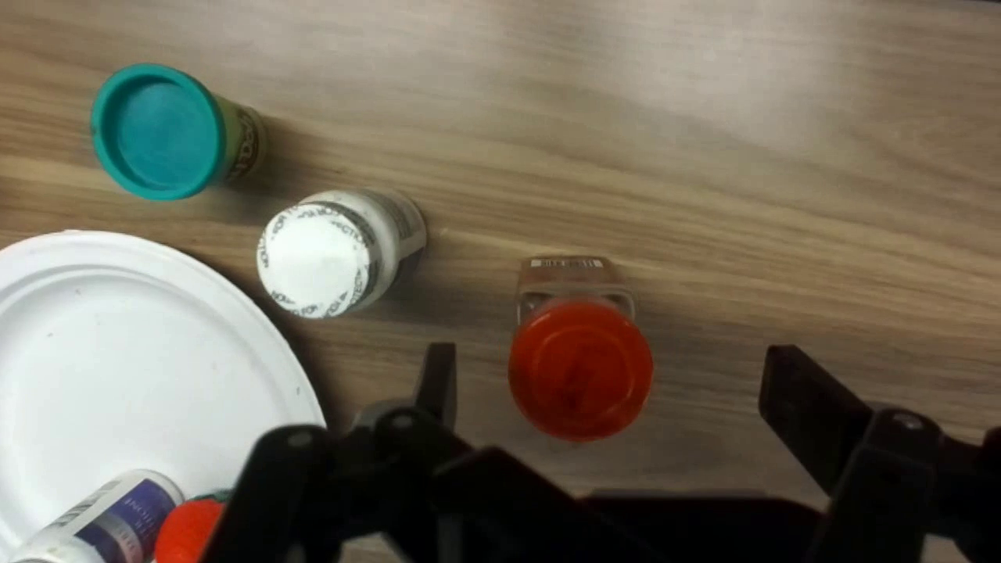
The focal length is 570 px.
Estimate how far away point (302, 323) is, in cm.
28.6
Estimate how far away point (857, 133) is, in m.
0.250
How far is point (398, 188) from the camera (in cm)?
27.0
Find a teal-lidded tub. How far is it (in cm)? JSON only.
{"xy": [161, 132], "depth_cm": 22.3}
